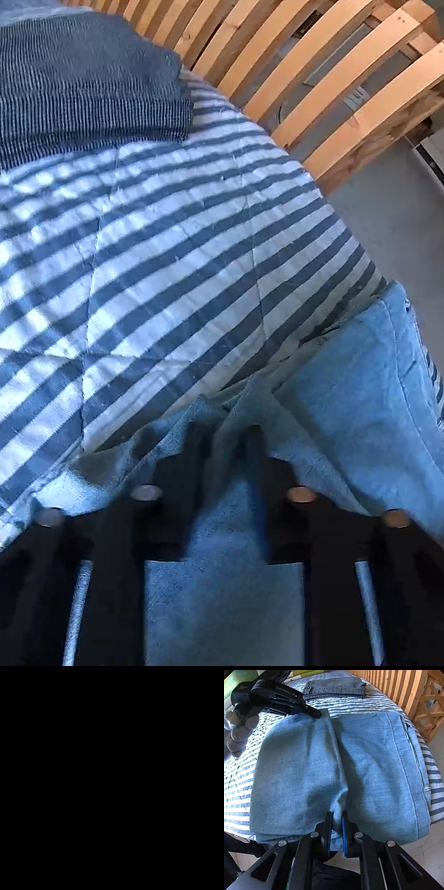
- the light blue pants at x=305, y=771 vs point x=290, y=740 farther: point x=290, y=740
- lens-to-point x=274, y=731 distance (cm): 18.1
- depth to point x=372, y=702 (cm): 27.6
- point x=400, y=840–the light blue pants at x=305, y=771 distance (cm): 17.4
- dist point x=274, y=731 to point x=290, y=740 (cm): 6.0
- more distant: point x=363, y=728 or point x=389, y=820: point x=363, y=728
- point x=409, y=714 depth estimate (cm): 25.3
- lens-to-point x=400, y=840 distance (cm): 11.1
